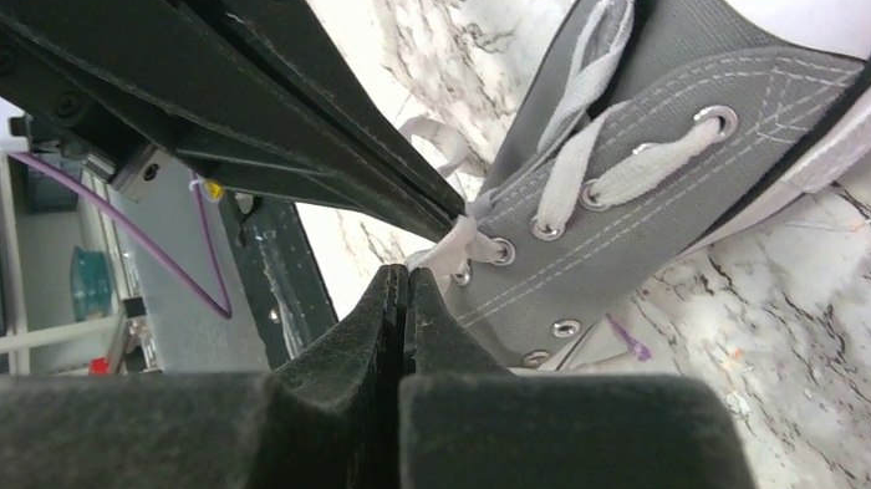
To come at the top metal eyelet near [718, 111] from its side facing away from the gripper, should you approach it from its right or left, in the camera's view? -> right
Sorting detections by x ascending, would the top metal eyelet come after or before an object sitting exactly at the image centre? -> after
